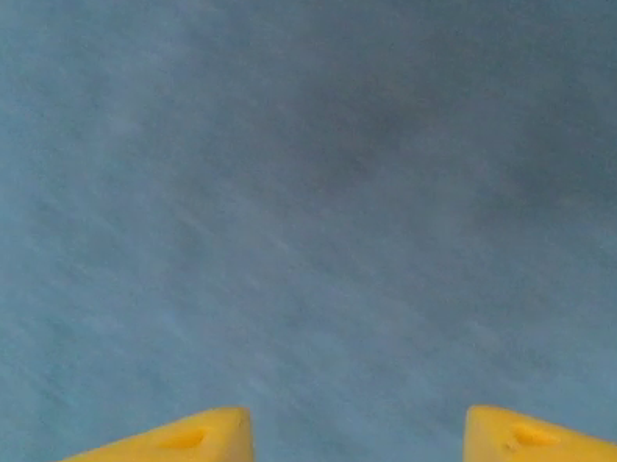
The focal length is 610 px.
**Question:** Estimate the distance between the camera and the point at (342, 22). [millimeters] A rough figure will do.
**Answer:** Maybe 124 millimetres.

**Question:** Estimate the distance between the camera and the point at (589, 412). [millimeters] A rough figure will do.
**Answer:** Maybe 130 millimetres.

**Question:** Estimate the distance between the camera and the point at (32, 369). [millimeters] A rough figure will do.
**Answer:** Maybe 168 millimetres.

**Question:** Estimate the distance between the camera and the point at (475, 275). [millimeters] A rough figure will do.
**Answer:** Maybe 129 millimetres.

**Question:** Estimate the distance between the camera and the point at (452, 361). [millimeters] A rough figure will do.
**Answer:** Maybe 136 millimetres.

**Question:** Estimate the distance between the camera and the point at (592, 85). [millimeters] A rough figure will do.
**Answer:** Maybe 114 millimetres.

